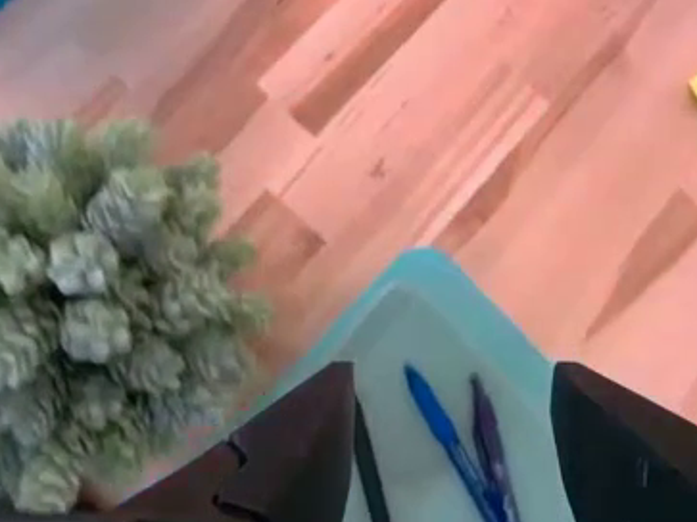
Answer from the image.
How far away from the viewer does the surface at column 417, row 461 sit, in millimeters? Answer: roughly 339mm
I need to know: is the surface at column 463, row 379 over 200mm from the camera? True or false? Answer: true
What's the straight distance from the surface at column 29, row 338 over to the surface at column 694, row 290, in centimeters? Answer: roughly 35.2cm
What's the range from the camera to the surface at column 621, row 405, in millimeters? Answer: roughly 83mm
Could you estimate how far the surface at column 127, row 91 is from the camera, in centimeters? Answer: roughly 35.0cm
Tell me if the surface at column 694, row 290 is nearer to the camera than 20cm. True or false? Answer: false
